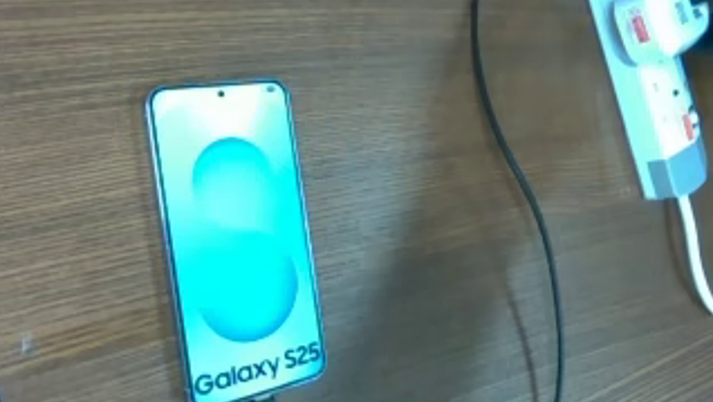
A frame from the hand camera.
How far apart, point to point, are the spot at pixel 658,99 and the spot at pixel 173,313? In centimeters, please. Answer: Close to 35.6 centimeters.
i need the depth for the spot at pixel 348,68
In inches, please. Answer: That's 15.2 inches.
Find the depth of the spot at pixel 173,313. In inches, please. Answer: I'd say 12.9 inches.
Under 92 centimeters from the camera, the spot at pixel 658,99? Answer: yes
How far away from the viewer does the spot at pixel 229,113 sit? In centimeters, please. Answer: 33.7 centimeters, roughly.
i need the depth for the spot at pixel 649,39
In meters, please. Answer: Roughly 0.461 meters.
